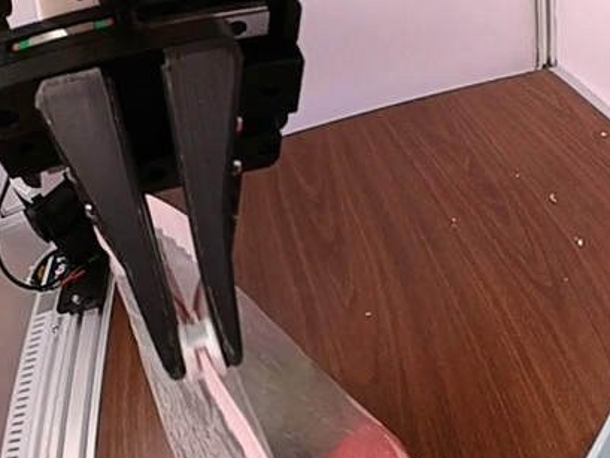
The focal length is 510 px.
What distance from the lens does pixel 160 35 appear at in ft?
0.41

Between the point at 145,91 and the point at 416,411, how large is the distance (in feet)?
1.15

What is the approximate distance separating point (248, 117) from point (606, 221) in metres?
0.47

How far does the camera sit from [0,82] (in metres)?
0.11

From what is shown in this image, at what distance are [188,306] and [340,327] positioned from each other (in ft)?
1.18

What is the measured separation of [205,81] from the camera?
0.12m

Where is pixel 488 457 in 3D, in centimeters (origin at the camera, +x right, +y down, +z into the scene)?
(14.4, 17.4, 34.7)

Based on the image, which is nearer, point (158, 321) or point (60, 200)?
point (158, 321)

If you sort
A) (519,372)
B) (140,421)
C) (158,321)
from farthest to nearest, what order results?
(140,421), (519,372), (158,321)

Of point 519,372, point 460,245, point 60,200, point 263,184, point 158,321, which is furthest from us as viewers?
point 263,184

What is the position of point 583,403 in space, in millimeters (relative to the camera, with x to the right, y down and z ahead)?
(230, 139, 355)

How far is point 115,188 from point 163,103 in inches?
1.40

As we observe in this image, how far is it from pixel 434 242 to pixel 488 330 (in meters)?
0.12

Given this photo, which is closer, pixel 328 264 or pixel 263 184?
pixel 328 264

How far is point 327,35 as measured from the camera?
706mm

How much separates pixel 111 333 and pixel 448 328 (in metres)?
0.36

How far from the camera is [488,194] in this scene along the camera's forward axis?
55.9 centimetres

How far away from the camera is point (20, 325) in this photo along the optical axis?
1.919 ft

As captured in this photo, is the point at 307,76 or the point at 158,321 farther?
the point at 307,76

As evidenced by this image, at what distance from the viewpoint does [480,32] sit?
743mm

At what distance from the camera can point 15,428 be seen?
1.517 ft

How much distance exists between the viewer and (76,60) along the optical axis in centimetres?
11.6

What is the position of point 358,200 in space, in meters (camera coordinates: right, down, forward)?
(0.064, -0.034, 0.604)
